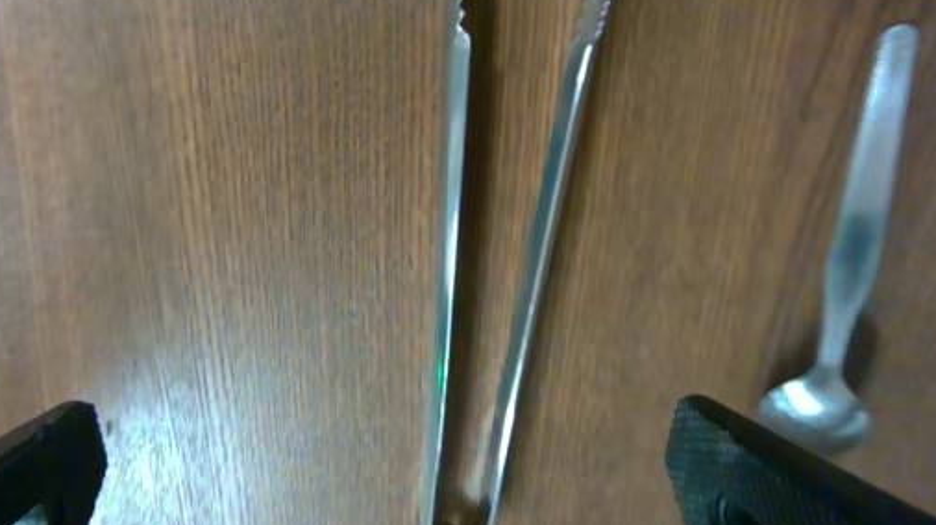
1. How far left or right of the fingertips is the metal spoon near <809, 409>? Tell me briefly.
5.2 inches to the right, approximately.
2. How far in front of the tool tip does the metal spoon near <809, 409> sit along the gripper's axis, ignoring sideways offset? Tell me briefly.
2.8 inches along the approach axis.
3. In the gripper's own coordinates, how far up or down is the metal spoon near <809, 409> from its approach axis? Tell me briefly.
You'd move 2.5 inches down.
